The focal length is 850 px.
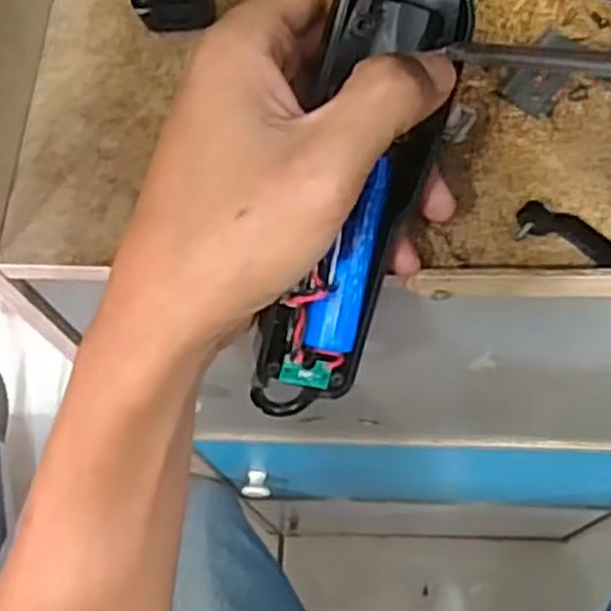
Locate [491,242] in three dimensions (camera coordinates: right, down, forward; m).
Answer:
(0.070, -0.024, 0.314)

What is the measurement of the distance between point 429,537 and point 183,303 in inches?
36.70

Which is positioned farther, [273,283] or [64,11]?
[64,11]

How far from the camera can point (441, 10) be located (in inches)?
10.60

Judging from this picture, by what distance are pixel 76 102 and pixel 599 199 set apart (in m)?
0.210

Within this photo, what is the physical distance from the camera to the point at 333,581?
1130 mm

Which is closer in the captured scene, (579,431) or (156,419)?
(156,419)

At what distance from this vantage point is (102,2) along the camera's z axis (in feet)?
1.193

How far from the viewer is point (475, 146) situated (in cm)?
32.8

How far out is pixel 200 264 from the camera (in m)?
0.253

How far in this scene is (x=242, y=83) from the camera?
256 mm

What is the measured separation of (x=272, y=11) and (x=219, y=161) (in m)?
0.053

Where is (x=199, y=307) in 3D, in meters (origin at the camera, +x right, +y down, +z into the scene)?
(-0.032, 0.001, 0.259)

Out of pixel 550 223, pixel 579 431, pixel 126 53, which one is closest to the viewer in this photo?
pixel 550 223

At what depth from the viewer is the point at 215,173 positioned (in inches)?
9.86

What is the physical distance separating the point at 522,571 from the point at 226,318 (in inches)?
37.30

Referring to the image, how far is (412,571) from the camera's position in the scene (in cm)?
111.8

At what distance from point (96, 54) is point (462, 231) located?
170 mm

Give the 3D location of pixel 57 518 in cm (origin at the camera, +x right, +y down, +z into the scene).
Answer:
(-7.9, 6.8, 27.9)

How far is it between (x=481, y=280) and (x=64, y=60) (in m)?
0.197

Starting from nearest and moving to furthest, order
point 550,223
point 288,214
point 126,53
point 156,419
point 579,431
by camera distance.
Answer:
point 288,214, point 156,419, point 550,223, point 126,53, point 579,431

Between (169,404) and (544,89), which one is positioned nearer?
(169,404)

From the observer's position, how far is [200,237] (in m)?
0.252
